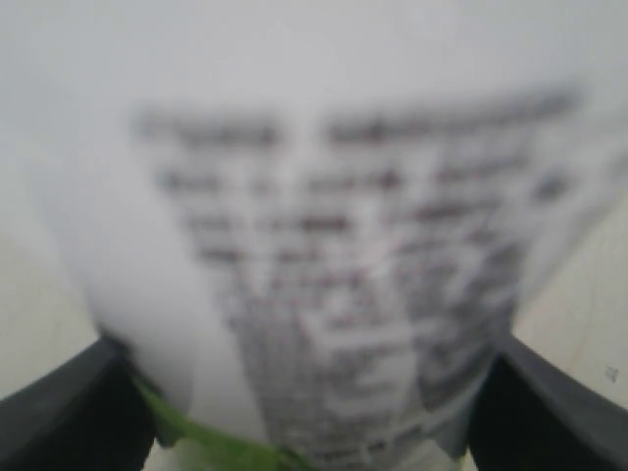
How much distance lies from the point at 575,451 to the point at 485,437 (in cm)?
2.8

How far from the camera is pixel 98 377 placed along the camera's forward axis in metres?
0.076

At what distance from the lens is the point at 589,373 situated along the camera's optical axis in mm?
141

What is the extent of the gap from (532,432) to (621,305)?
0.338 ft

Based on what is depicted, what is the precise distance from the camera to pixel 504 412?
83mm

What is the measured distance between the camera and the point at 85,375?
7.6cm

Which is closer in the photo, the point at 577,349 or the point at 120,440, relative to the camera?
the point at 120,440

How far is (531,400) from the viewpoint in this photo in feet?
0.247

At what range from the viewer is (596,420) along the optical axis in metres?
0.067

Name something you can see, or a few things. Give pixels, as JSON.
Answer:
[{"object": "blurred label", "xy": [334, 246]}]

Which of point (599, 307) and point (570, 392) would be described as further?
point (599, 307)

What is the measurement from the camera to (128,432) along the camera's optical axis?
0.087 meters

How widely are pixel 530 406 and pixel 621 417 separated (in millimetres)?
12

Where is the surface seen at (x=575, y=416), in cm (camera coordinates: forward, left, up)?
(6.8, -3.6, -2.8)

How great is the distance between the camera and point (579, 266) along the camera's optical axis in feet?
0.545

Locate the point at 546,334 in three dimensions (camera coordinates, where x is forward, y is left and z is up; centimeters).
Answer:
(15.0, -7.2, -3.7)

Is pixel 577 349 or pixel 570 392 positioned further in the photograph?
pixel 577 349

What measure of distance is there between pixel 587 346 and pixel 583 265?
1.23 inches
